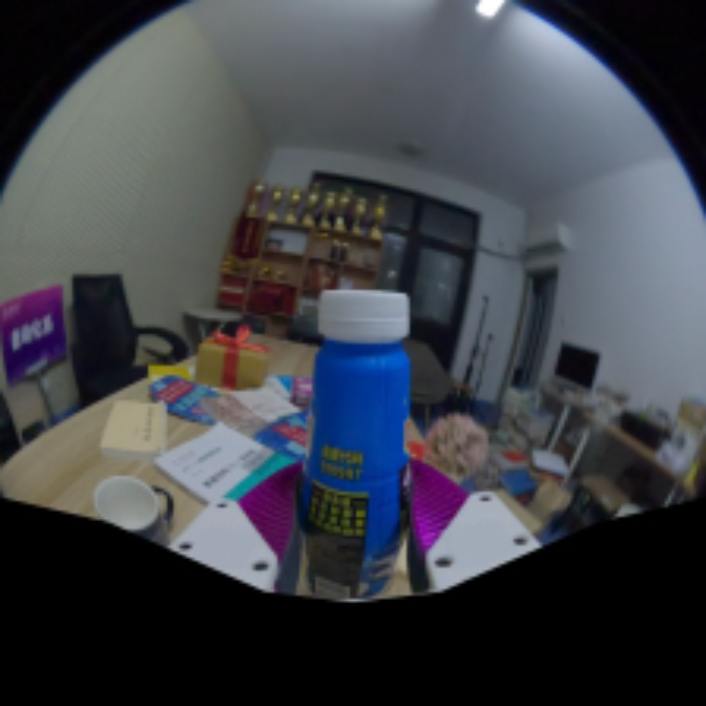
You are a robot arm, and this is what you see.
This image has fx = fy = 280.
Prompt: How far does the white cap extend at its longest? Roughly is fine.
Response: About 3 centimetres, I think.

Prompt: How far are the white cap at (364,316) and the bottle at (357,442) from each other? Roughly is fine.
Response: Roughly 4 centimetres in a straight line.

